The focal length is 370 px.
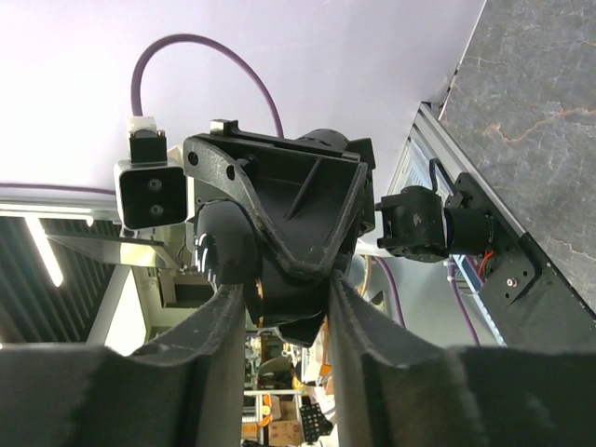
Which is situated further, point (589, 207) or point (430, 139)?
point (430, 139)

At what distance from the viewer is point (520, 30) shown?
0.45m

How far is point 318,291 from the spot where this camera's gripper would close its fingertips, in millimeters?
22

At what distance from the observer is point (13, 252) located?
9.394 ft

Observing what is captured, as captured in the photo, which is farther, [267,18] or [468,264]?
[267,18]

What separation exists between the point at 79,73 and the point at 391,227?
1.834 ft

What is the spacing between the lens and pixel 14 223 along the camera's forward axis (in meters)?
2.84

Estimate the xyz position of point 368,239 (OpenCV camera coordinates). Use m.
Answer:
(0.090, 0.019, 0.455)

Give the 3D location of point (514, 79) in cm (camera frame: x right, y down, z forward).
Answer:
(27.3, -18.1, 45.1)

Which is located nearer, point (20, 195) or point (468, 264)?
point (468, 264)

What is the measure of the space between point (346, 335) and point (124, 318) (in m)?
4.64

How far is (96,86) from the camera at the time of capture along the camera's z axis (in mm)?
612

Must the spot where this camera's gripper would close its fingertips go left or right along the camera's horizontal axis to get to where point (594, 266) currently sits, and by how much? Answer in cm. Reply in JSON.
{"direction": "right", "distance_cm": 28.2}

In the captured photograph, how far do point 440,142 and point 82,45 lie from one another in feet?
1.98

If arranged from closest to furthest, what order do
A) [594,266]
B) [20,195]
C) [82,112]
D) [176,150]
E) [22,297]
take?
1. [176,150]
2. [594,266]
3. [82,112]
4. [20,195]
5. [22,297]

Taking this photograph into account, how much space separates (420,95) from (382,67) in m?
0.10

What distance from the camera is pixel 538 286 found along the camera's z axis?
15.69 inches

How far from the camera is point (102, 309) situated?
4.10 m

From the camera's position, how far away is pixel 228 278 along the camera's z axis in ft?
0.40

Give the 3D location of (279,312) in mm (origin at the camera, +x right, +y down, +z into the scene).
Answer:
(-6, 30, 125)

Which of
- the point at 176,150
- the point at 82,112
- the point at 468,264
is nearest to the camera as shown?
the point at 176,150

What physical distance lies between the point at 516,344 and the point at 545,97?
0.28 meters

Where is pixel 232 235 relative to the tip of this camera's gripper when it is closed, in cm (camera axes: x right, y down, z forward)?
(-2.0, -1.7, -2.2)

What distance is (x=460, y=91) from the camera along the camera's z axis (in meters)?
0.57

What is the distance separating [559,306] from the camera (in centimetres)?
37.2

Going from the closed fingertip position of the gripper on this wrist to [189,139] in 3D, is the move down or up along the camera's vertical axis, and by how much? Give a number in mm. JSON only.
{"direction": "up", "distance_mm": 67}

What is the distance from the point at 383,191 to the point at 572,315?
20.18 inches
